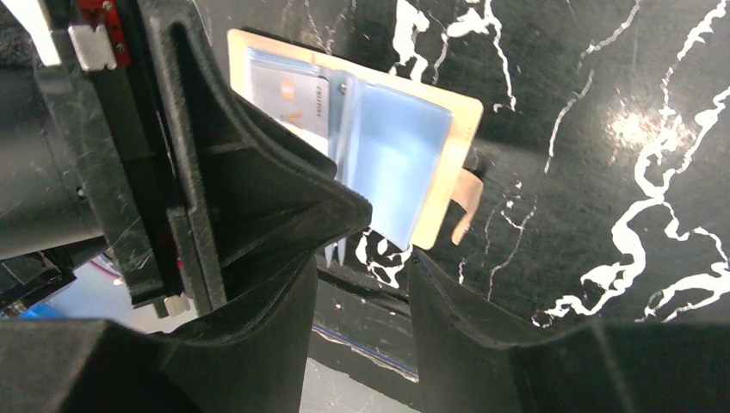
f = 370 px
Estimate the extra distance from the camera to point x=436, y=231 compared with point x=238, y=142. Give it in cm. Round it. Just the number. 13
Estimate the extra distance from the camera to point x=83, y=258 compared with point x=634, y=280. Give it in cm. Round it. Just the number. 16
Estimate the extra distance from the camera to point x=380, y=157 compared with point x=254, y=145. Give it in cm. Round it. Just the number. 11
Determine whether point x=21, y=238 is located at a distance greater than 20 cm from the camera. True or false? False.
how far point x=436, y=231 from point x=380, y=157
Give it in cm. Round it. Just the number. 6
